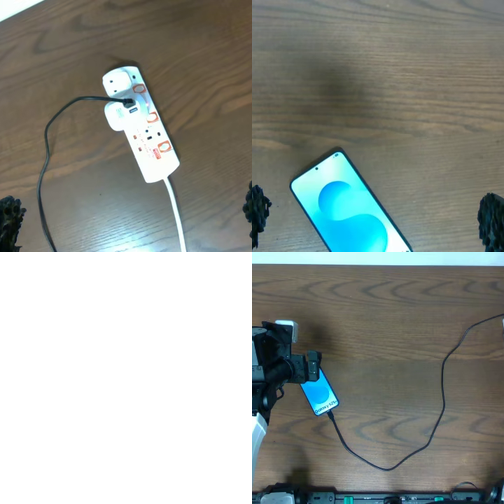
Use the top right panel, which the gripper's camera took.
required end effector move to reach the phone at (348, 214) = left 27 mm, then down 135 mm, then forward 120 mm
